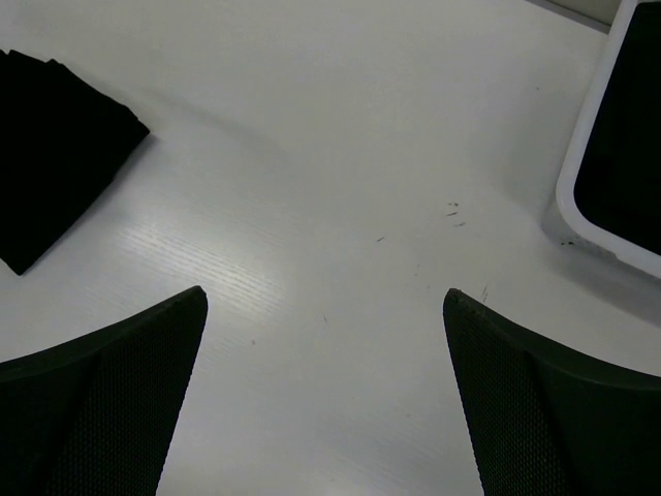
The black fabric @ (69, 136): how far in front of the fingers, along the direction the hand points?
267 mm
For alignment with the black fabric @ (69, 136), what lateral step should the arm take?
Left: 273 mm
